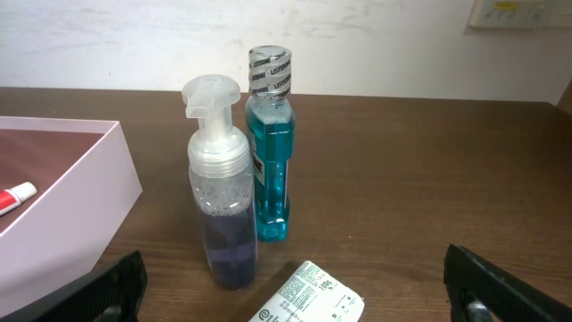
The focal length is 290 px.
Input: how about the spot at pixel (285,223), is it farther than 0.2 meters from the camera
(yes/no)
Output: Yes
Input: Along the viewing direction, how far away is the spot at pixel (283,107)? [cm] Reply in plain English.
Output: From the viewpoint of this photo, the spot at pixel (283,107) is 21.8 centimeters away.
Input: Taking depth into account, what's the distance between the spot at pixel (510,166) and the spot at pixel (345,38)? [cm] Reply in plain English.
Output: As the crow flies, the spot at pixel (510,166) to the spot at pixel (345,38) is 34.3 centimeters.
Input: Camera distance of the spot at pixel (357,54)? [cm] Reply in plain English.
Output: The z-distance from the camera to the spot at pixel (357,54) is 55.8 centimeters.
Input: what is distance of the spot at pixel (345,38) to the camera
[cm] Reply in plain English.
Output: The spot at pixel (345,38) appears at a camera distance of 54.2 centimeters.
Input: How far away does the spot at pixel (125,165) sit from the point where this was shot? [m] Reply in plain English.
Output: The distance from the camera to the spot at pixel (125,165) is 0.306 meters.
